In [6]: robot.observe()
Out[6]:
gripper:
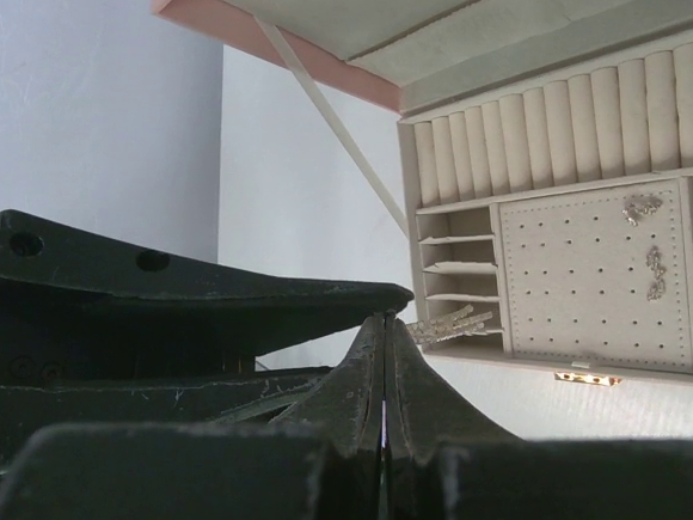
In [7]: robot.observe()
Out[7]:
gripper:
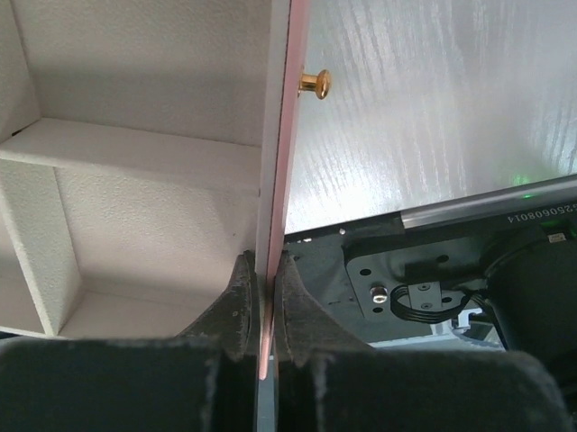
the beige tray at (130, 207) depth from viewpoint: 140mm.
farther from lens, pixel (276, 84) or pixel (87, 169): Pixel (87, 169).
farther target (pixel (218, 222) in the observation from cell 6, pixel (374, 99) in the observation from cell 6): Pixel (218, 222) in the observation from cell 6.
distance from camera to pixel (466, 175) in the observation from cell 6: 335mm.
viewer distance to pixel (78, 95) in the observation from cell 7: 123mm.
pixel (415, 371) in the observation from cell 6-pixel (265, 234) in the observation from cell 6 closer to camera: Pixel (415, 371) in the observation from cell 6.
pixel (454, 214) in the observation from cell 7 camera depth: 198mm.
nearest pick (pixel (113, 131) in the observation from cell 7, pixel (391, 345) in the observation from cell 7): Pixel (113, 131) in the observation from cell 7.
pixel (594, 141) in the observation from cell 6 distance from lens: 271mm.
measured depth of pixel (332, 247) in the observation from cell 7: 216mm.
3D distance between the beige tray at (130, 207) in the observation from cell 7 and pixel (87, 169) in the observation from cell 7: 31mm.
